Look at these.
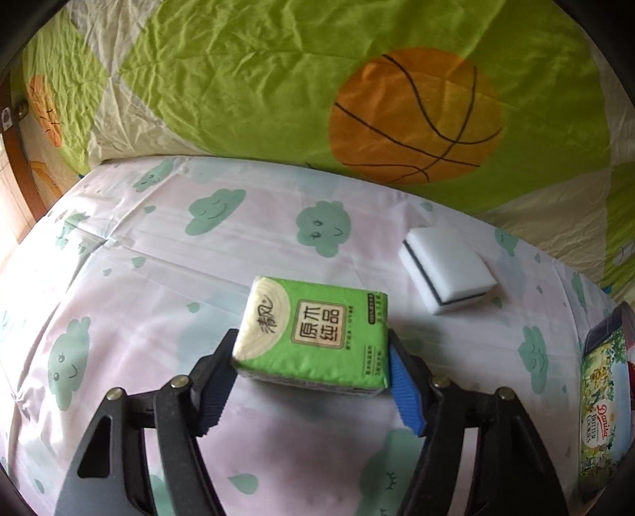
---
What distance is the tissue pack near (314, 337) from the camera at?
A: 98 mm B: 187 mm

A

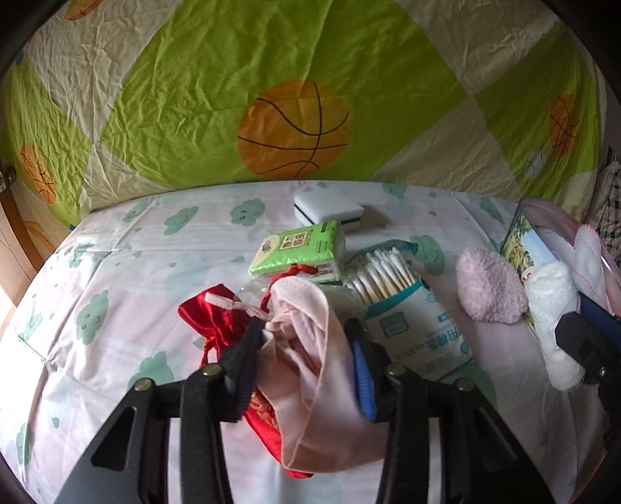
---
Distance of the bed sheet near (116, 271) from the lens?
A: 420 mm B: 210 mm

B

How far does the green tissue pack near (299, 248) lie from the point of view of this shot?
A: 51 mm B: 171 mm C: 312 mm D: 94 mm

B

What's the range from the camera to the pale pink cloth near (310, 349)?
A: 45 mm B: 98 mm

B

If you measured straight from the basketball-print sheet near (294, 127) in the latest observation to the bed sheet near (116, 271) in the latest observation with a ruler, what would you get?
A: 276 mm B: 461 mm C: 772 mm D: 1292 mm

A

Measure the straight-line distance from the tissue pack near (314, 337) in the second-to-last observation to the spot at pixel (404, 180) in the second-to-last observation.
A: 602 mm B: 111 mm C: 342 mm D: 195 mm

D

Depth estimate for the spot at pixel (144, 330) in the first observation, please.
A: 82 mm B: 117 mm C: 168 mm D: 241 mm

B

